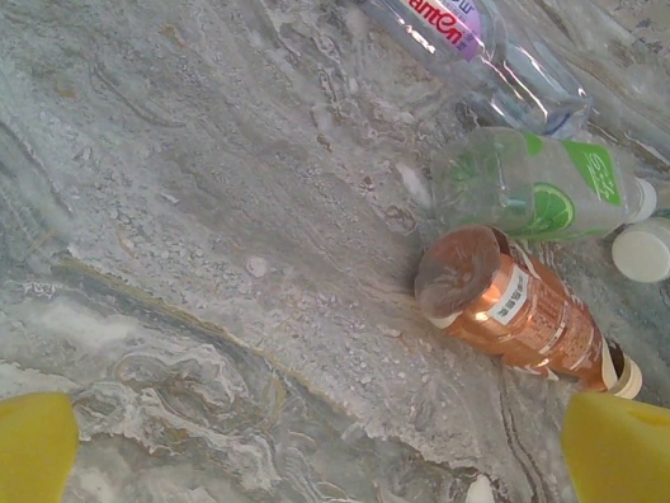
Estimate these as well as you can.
Rotate this image 180 degrees: would the coppery amber bottle at pixel (508, 304) then appear higher than the green-labelled bottle at pixel (539, 183)? yes
To slide the red-and-purple-labelled bottle at pixel (444, 12) toward the centre of the photo, which side of it should I push, right or left? right
Reading the image line by line, starting at the top like a page of text, which of the red-and-purple-labelled bottle at pixel (444, 12) or the green-labelled bottle at pixel (539, 183) comes earlier? the red-and-purple-labelled bottle
